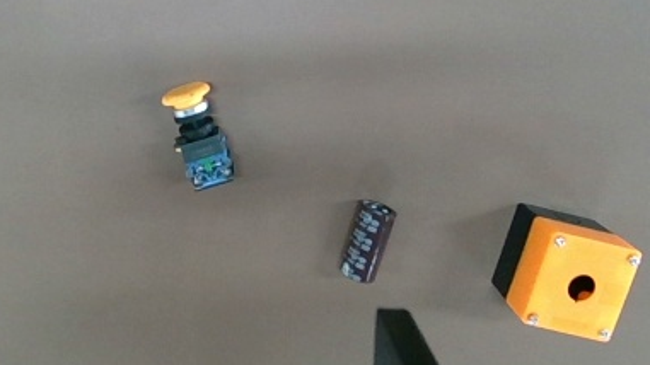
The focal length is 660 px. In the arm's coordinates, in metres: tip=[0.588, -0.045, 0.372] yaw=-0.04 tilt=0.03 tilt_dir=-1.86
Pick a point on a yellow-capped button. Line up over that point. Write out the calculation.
Yellow-capped button: at (190, 94)
Where the gripper would land: (216, 90)
Offset right in the image ~ -0.020 m
Offset up in the image ~ 0.001 m
Image right, in the arm's axes = (cos(yaw), sin(yaw)) = (cos(-0.04), sin(-0.04)) = (0.999, -0.040)
Image up, in the arm's axes = (-sin(yaw), cos(yaw)) = (0.040, 0.999)
Move = offset right * image right + offset up * image up = -0.020 * (0.999, -0.040) + 0.001 * (0.040, 0.999) = (-0.020, 0.002) m
Target = tip + move = (0.588, -0.045) + (-0.020, 0.002) = (0.568, -0.043) m
Length of the move = sqrt((-0.020)**2 + 0.002**2) = 0.02010 m
Lined up already (within 0.02 m)? 0.02010 >= 0.02, so no
